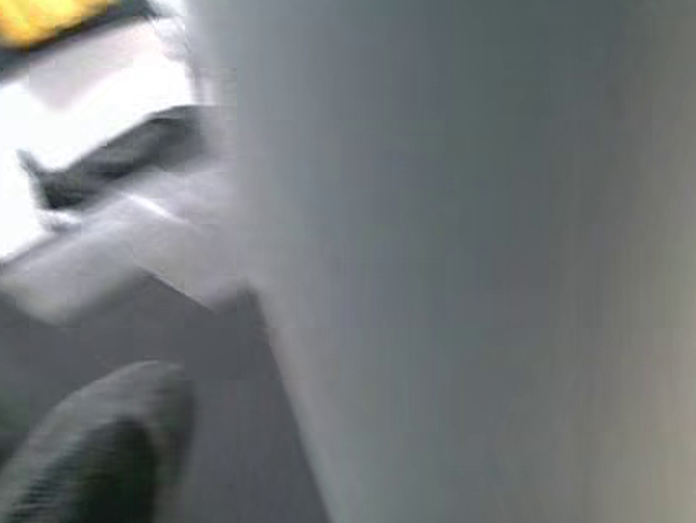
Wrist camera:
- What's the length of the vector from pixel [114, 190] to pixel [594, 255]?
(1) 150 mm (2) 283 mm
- 2
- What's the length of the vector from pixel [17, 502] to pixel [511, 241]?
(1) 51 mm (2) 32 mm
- 1
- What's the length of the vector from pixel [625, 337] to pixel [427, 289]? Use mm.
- 12 mm.
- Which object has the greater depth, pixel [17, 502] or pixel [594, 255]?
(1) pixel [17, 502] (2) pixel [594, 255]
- 1
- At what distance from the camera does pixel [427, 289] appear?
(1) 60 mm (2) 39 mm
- 2
